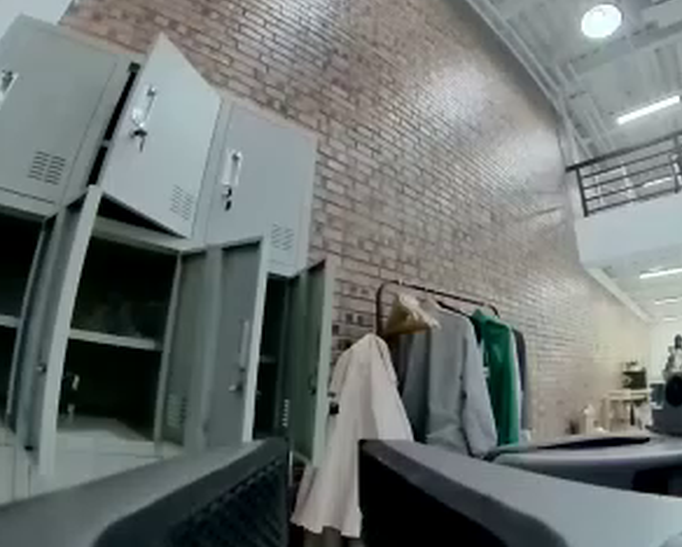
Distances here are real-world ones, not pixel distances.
How far are pixel (547, 255) and pixel (470, 50) from each other? No need to be exact. Say it as you would aloud.
Answer:
Two hundred forty-five centimetres
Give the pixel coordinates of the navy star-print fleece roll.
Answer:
Navy star-print fleece roll not found
The brick wall at pixel (356, 33) — depth? No need to be exact. Say it as you would aloud.
Answer:
Two hundred ten centimetres
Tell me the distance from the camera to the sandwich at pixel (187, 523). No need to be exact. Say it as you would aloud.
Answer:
Not in view
